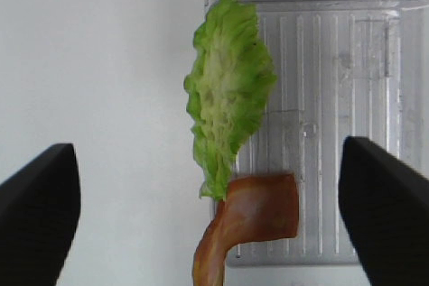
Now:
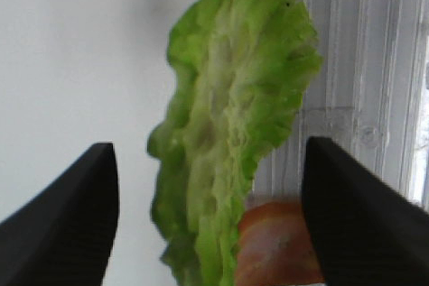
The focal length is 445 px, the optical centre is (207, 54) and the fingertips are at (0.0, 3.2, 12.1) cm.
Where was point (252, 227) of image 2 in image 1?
[236, 193]
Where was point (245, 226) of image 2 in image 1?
[231, 191]
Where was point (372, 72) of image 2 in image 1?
[308, 88]
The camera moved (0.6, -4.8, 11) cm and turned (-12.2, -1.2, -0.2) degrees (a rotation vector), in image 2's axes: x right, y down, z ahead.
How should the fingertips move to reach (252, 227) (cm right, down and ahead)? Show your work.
Same point in image 1: (236, 193)
Lens distortion: small
Corrected for the turn = (236, 193) rotated by (12.2, 1.2, 0.2) degrees = (244, 94)
Disparity in y = 94 − 227 = -133 px
Pixels from centre = 94 − 54 = 40 px
Depth = (focal length × move down − pixels from centre × move ahead) / disparity = (445 × (-4.8) − 40 × 11) / (-133) = (-2136 − 440) / (-133) = -2576 / (-133) = 19.4 cm
Right of the camera = (x − centre x) × depth / focal length = (252 − 207) × 19.4 / 445 = 2.0 cm
Down from the camera = (y − centre y) × depth / focal length = (227 − 54) × 19.4 / 445 = 7.5 cm
Offset = (right, down, depth) − fingertips = (2.0, 7.5, 19.4) − (0.0, 3.2, 12.1) = (2.0, 4.3, 7.3) cm
Between the fingers? no
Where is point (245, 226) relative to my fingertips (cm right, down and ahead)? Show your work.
Same point in image 1: (231, 191)
Lens distortion: small
Corrected for the turn = (231, 191) rotated by (12.2, 1.2, 0.2) degrees = (239, 92)
Disparity in y = 92 − 226 = -134 px
Pixels from centre = 92 − 54 = 38 px
Depth = (focal length × move down − pixels from centre × move ahead) / disparity = (445 × (-4.8) − 38 × 11) / (-134) = (-2136 − 418) / (-134) = -2554 / (-134) = 19.1 cm
Right of the camera = (x − centre x) × depth / focal length = (245 − 207) × 19.1 / 445 = 1.6 cm
Down from the camera = (y − centre y) × depth / focal length = (226 − 54) × 19.1 / 445 = 7.4 cm
Offset = (right, down, depth) − fingertips = (1.6, 7.4, 19.1) − (0.0, 3.2, 12.1) = (1.6, 4.2, 7.0) cm
Between the fingers? no
